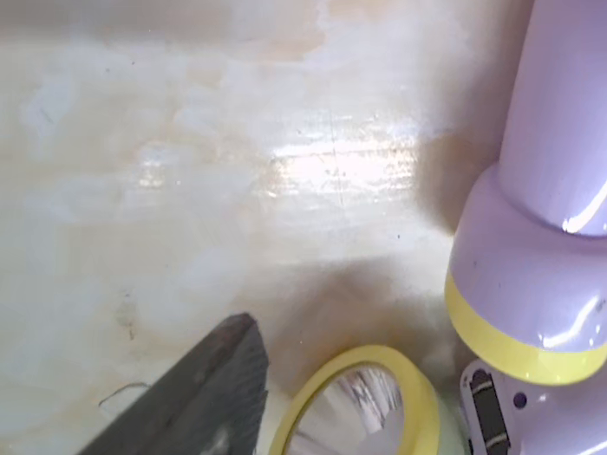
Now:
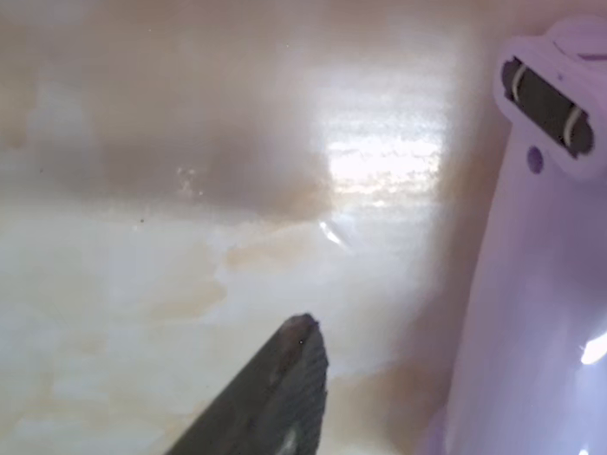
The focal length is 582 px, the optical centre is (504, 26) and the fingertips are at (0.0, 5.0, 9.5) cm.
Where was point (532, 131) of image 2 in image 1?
out of view
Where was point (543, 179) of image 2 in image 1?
out of view
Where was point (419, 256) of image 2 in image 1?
[478, 26]
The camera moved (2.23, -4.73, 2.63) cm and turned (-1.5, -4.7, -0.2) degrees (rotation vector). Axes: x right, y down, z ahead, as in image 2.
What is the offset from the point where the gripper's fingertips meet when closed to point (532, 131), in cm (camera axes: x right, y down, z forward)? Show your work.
In image 1: out of view, so can't triangulate
Estimated depth ≈ 8.4 cm
Right of the camera = (x - centre x) × depth / focal length = (532 - 504) × 8.4 / 582 = 0.4 cm
Down from the camera = (y - centre y) × depth / focal length = (131 - 26) × 8.4 / 582 = 1.5 cm
From the fingertips = (right, down, depth) - fingertips = (0.4, 1.5, 8.4) - (0.0, 5.0, 9.5) = (0.4, -3.5, -1.1) cm
Between the fingers? no
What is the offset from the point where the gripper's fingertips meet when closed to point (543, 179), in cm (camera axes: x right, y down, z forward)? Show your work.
In image 1: out of view, so can't triangulate
Estimated depth ≈ 8.4 cm
Right of the camera = (x - centre x) × depth / focal length = (543 - 504) × 8.4 / 582 = 0.6 cm
Down from the camera = (y - centre y) × depth / focal length = (179 - 26) × 8.4 / 582 = 2.2 cm
From the fingertips = (right, down, depth) - fingertips = (0.6, 2.2, 8.4) - (0.0, 5.0, 9.5) = (0.6, -2.8, -1.1) cm
Between the fingers? no
